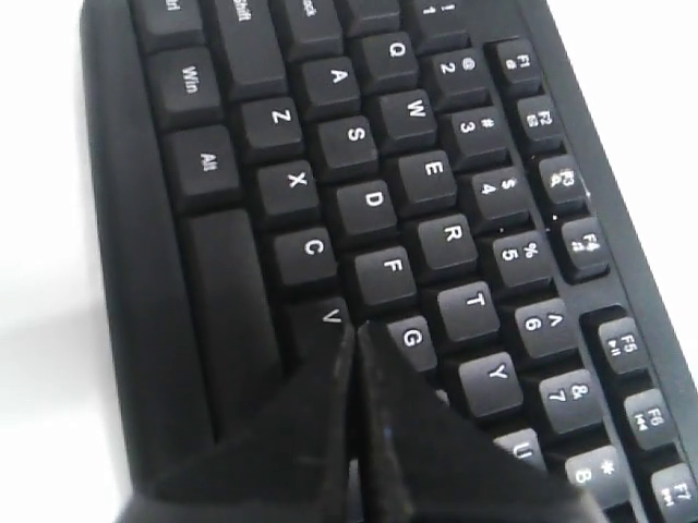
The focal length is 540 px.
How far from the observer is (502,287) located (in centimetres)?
14.3

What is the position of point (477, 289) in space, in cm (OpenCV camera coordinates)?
(3.4, 1.3, 14.2)

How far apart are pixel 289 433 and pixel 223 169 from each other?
86 mm

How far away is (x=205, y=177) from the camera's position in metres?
0.14

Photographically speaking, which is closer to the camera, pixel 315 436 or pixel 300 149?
pixel 315 436

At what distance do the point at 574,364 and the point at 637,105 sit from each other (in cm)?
10.5

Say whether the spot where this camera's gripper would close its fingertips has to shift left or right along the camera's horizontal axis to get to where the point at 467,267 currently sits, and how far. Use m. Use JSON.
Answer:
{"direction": "right", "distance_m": 0.030}

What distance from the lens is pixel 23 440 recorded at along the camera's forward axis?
0.13m

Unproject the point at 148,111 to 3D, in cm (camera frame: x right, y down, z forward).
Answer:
(-5.4, -3.5, 14.6)

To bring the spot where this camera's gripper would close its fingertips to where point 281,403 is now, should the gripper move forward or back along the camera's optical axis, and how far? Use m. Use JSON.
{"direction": "back", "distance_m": 0.039}

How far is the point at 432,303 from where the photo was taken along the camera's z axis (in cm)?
14.0

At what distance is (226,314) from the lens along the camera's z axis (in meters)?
0.13

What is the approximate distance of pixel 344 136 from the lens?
14.8 cm

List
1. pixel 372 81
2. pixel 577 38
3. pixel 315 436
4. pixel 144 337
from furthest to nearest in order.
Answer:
pixel 577 38 > pixel 372 81 > pixel 144 337 > pixel 315 436

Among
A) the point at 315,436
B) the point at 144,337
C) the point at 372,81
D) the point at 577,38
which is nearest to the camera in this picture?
the point at 315,436

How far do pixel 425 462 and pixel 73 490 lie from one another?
0.360 ft

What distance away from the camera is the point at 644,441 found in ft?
0.45

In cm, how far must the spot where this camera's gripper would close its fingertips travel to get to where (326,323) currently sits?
2.1

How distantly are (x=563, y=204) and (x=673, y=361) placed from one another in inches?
2.03

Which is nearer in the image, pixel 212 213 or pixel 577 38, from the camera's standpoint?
pixel 212 213

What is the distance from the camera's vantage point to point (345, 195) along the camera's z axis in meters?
0.14

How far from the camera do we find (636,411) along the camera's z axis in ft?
0.46

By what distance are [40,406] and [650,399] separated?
0.15 metres

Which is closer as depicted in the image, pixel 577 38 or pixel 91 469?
pixel 91 469

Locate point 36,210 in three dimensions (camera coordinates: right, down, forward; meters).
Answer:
(-0.085, -0.008, 0.147)

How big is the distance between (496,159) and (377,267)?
4.9 cm

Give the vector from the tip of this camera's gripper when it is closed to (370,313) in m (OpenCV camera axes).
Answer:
(0.004, -0.015, 0.017)
